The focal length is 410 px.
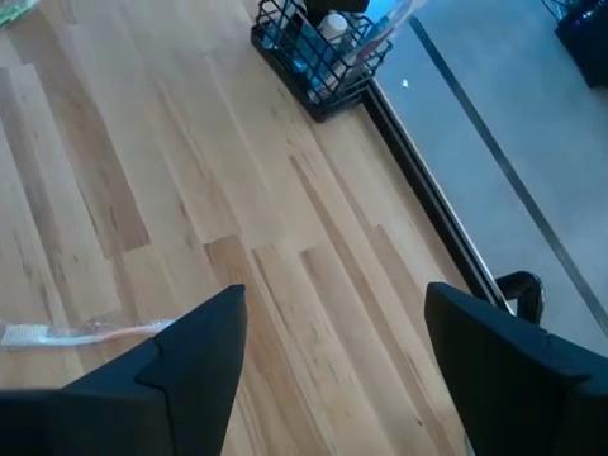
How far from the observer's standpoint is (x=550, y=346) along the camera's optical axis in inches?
2.75

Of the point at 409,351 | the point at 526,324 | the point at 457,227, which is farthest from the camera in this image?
the point at 457,227

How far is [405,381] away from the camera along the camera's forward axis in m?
0.430

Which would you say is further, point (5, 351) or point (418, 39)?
point (418, 39)

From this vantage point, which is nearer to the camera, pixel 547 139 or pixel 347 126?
pixel 347 126

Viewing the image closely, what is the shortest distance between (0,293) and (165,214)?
0.153m

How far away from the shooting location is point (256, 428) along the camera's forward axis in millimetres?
367

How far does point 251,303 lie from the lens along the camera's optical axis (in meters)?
0.409

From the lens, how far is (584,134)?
86.20 inches

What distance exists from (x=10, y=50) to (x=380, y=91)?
0.434 metres

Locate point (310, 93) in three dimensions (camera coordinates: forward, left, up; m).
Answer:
(0.510, -0.009, 0.168)

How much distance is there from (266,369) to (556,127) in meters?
2.312

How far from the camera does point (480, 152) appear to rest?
187.8 centimetres

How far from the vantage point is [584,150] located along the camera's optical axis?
2.131 m

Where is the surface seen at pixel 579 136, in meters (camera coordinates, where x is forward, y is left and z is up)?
(2.169, -1.471, 0.490)

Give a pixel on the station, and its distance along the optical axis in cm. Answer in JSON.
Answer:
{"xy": [322, 51], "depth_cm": 47.3}

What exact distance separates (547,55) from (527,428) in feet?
9.496

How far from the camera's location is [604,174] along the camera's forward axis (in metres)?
2.112
